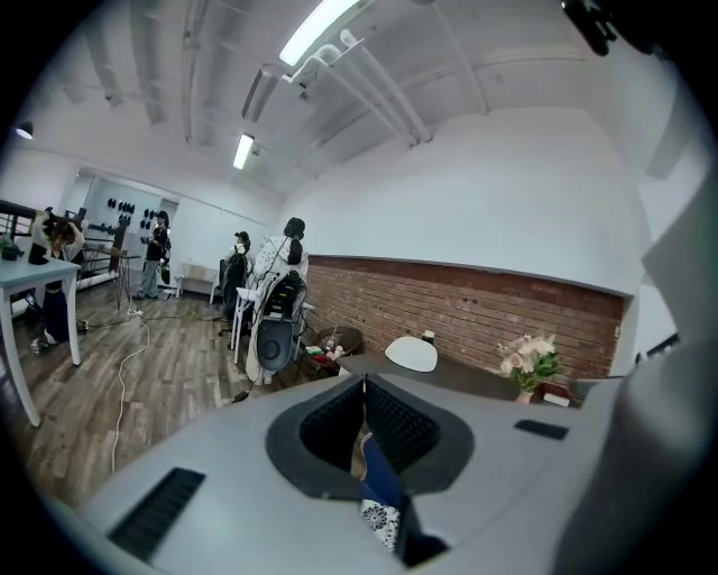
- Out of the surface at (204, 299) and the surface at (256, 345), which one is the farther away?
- That's the surface at (204, 299).
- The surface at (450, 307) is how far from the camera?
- 118.1 centimeters from the camera.
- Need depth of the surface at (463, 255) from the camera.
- Maybe 105.1 centimeters.
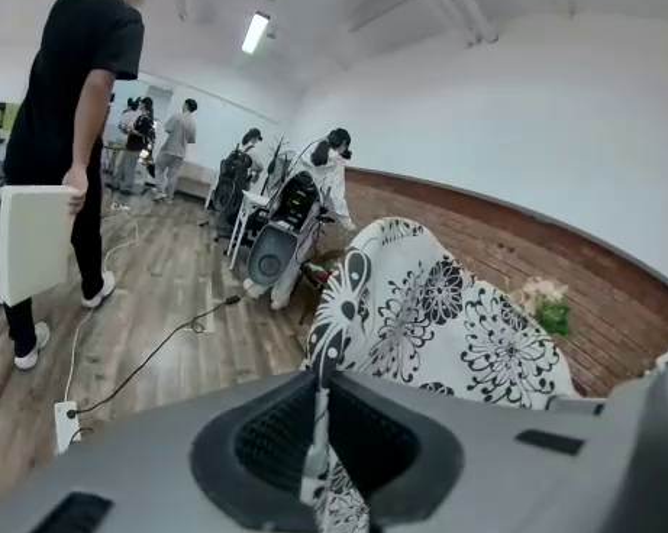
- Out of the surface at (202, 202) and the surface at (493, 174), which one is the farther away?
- That's the surface at (202, 202).
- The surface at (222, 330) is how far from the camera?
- 126.4 centimeters from the camera.
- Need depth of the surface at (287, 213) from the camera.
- Maybe 158.6 centimeters.
